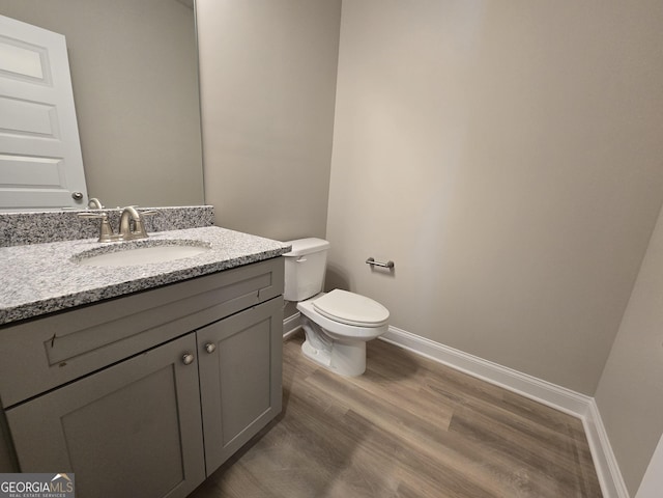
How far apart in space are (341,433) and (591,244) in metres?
1.51

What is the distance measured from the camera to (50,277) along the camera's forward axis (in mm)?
667

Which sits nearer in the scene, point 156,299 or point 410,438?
point 156,299

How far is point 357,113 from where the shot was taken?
1.93m

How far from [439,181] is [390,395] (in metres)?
1.29

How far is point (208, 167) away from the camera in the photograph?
1.38 metres

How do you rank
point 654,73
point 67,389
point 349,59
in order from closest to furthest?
point 67,389, point 654,73, point 349,59

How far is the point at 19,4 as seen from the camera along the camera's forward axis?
828mm

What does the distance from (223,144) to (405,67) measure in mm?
1196

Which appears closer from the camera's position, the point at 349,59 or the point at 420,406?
the point at 420,406

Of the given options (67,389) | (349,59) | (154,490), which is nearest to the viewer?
(67,389)

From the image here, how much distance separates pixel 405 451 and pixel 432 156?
1.56m

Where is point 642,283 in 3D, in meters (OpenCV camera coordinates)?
(1.36, 0.15, 1.20)

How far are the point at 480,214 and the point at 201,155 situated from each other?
153 cm

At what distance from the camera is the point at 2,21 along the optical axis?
2.66ft

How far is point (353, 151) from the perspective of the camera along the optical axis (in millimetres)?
1989

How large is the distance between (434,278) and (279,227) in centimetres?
107

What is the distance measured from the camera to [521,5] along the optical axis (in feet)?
4.38

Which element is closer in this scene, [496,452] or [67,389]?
[67,389]

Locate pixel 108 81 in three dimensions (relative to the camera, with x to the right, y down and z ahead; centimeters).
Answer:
(-82, -61, 101)

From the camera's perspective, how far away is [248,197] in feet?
5.17

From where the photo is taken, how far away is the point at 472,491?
3.58 ft

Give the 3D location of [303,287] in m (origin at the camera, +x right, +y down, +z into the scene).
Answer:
(-0.18, 0.25, 1.75)
